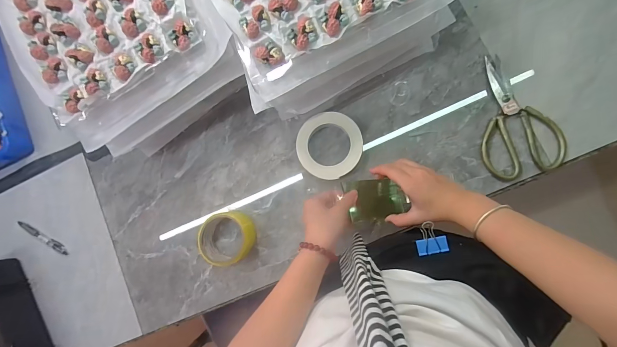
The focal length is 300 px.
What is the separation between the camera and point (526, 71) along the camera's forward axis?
19.76 inches

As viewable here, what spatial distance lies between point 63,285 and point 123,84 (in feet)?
1.619

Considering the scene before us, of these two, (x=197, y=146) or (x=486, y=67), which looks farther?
(x=197, y=146)

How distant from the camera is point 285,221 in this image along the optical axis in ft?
1.825

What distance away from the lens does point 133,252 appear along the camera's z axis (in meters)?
0.604

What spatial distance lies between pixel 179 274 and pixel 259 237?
7.01 inches

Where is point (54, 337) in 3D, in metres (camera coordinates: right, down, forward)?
(-0.517, 0.334, 0.609)

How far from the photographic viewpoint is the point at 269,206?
0.562 meters

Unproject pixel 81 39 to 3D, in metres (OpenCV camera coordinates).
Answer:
(-0.326, -0.192, 0.429)

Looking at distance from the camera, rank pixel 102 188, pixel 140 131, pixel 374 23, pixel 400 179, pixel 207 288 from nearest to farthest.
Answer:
pixel 374 23
pixel 400 179
pixel 140 131
pixel 207 288
pixel 102 188

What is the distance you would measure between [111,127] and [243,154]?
216mm

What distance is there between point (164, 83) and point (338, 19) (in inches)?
10.24

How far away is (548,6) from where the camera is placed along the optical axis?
49.5 centimetres

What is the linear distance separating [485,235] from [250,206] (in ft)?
1.245

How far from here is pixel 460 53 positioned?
51.8 centimetres

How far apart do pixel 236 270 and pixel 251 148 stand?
23.1cm

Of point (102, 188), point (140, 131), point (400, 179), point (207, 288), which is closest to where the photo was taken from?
point (400, 179)

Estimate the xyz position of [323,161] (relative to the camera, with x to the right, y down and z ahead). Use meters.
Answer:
(0.028, -0.022, 0.551)

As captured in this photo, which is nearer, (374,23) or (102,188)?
(374,23)

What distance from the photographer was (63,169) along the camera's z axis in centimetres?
63.9

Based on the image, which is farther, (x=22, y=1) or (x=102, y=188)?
(x=102, y=188)

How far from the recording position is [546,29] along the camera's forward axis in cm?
49.5

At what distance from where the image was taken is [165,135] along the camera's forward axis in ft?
1.835
